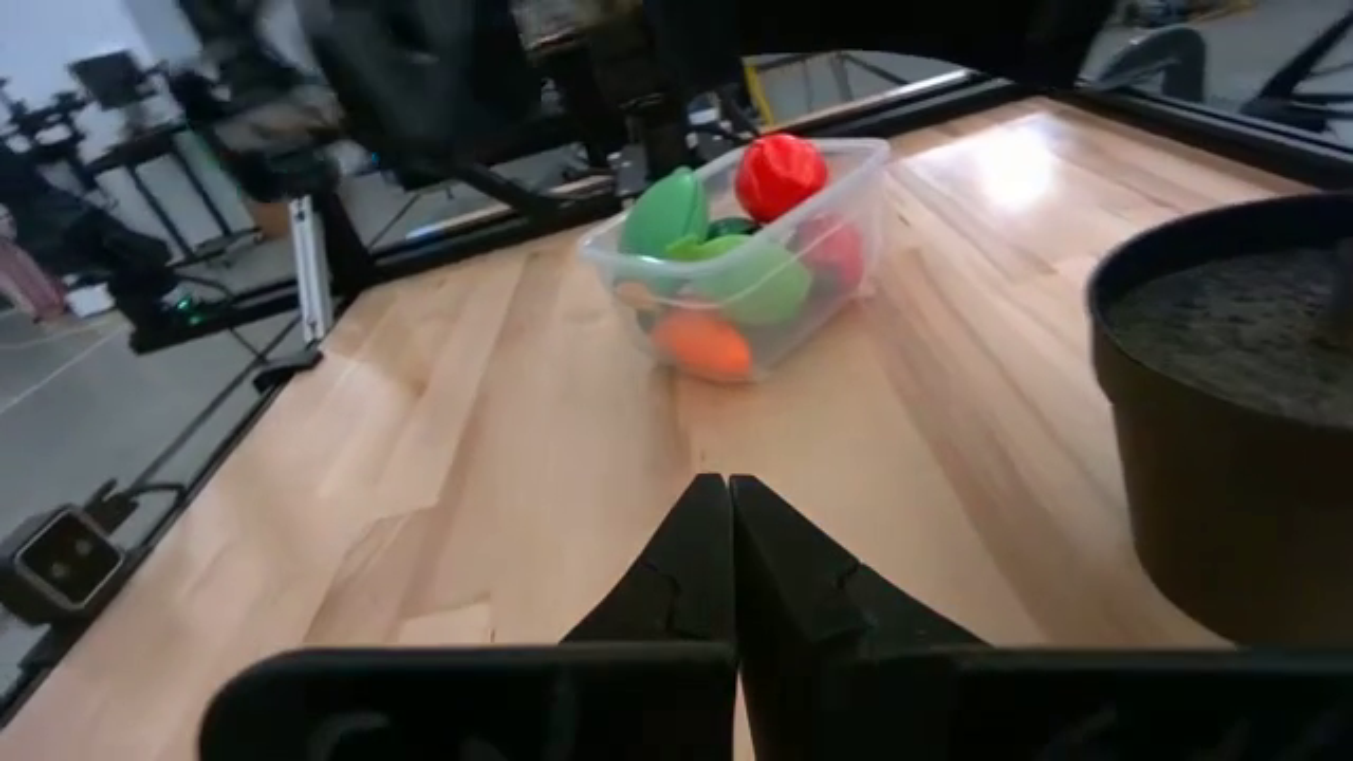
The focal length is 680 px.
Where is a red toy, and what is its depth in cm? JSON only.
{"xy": [783, 172], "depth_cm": 40.9}
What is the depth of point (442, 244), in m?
0.748
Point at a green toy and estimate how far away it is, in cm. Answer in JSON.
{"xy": [669, 212], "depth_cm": 39.2}
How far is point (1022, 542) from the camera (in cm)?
24.8
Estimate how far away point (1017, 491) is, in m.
0.269
